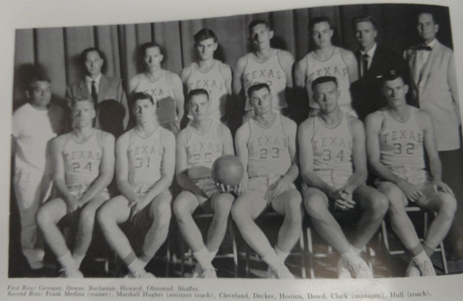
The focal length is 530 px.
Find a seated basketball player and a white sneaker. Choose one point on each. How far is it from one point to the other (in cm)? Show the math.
Seated basketball player: pixel (408, 171), depth ≈ 379.6 cm
White sneaker: pixel (139, 274), depth ≈ 372.8 cm
Difference across the image ≈ 204.0 cm
Depth difference = 379.6 - 372.8 = 6.8 cm
Straight-line distance = sqrt(difference across the image^2 + depth difference^2) = sqrt(204.0^2 + 6.8^2) = 204.1 cm
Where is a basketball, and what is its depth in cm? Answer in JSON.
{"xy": [228, 170], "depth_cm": 378.4}
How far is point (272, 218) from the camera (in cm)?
376.4
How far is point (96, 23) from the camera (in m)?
4.045
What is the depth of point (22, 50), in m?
4.059
